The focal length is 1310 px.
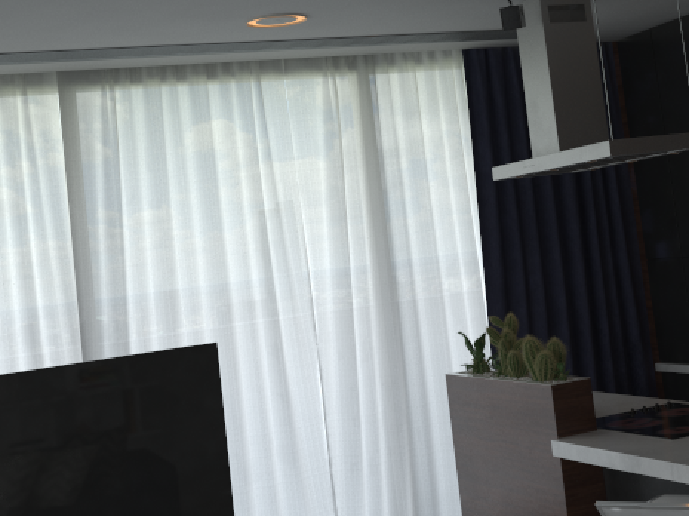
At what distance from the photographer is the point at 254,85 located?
6.57 metres

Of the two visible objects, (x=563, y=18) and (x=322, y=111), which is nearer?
(x=563, y=18)

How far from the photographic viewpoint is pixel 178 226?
6.44m

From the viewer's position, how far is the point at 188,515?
5049 mm

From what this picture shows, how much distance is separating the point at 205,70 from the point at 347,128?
2.56ft

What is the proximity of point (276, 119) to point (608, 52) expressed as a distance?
1961mm

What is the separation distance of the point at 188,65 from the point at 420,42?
1133 millimetres

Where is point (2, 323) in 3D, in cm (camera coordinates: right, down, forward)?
(-152, 28, 618)

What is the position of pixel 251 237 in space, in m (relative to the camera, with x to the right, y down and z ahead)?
(-0.45, -0.10, 6.56)

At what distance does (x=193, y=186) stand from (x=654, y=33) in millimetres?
2518

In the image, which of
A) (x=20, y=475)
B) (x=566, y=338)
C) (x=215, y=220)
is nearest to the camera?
(x=20, y=475)

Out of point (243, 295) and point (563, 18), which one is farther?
point (243, 295)

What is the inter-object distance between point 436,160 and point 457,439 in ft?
5.18

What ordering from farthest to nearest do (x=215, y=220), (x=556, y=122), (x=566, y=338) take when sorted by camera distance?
(x=566, y=338), (x=215, y=220), (x=556, y=122)

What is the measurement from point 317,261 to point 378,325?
1.53 feet

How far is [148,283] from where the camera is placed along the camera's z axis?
6407 millimetres

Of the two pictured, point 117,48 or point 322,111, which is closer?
point 117,48

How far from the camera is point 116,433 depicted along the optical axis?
4974mm

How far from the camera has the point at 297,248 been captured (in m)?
6.60

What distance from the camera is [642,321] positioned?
7182 mm

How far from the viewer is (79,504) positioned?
16.2 feet

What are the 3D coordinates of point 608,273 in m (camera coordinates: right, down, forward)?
(1.44, 0.09, 7.11)

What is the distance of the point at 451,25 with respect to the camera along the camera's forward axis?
6.04m
